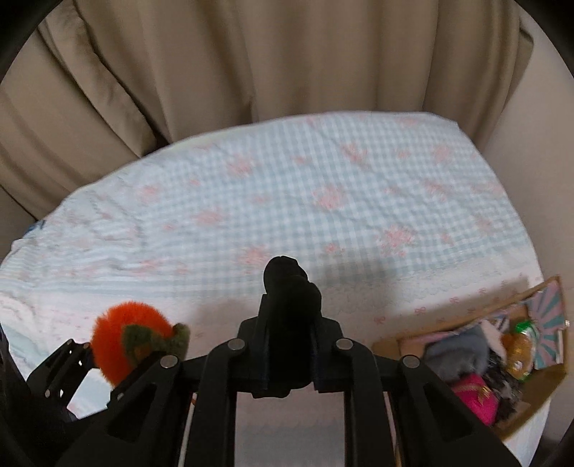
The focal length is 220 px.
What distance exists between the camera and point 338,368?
0.067m

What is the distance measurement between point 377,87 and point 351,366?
609mm

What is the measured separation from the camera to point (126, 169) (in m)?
0.449

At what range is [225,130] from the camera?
42.0cm

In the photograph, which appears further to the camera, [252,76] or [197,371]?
[252,76]

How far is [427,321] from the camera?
227mm

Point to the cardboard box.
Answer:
[554, 375]

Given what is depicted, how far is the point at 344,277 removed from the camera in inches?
10.70

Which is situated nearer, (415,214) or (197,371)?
(197,371)

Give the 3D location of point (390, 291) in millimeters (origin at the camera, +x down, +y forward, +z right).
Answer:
(61, 254, 132)

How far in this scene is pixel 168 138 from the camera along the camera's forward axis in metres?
0.510

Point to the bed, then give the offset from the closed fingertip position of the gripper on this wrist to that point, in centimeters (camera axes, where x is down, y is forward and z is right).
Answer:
[323,187], offset (-12.3, 19.9, 5.5)

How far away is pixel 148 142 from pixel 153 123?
0.056 metres

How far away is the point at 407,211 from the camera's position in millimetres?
299

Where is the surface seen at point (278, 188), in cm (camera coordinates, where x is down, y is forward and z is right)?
(-8.7, 33.9, -1.3)

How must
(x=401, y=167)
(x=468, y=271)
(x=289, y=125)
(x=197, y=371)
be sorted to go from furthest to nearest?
(x=289, y=125), (x=401, y=167), (x=468, y=271), (x=197, y=371)

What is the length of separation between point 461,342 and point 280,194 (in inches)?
12.47

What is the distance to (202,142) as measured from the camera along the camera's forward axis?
0.410 m

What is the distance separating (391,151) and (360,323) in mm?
293
